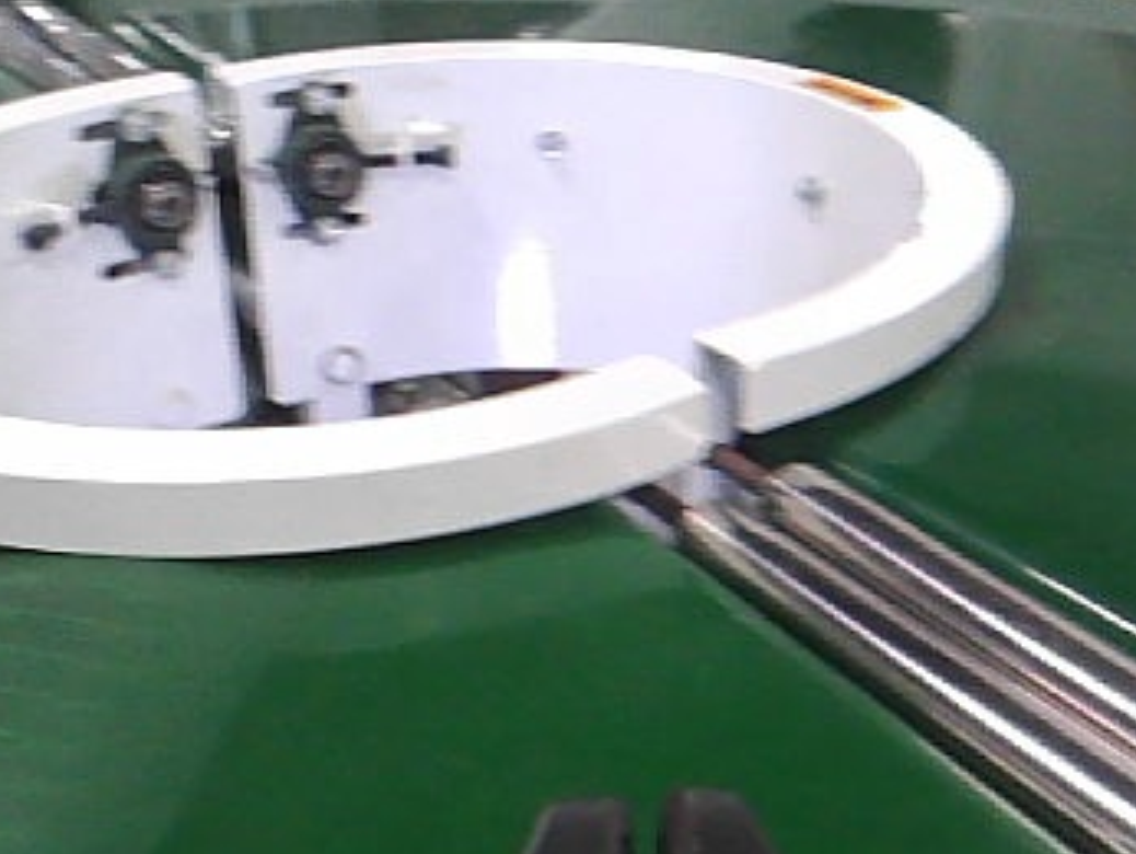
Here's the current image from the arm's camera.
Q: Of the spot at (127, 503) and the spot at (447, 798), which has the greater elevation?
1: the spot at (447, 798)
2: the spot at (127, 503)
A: 2
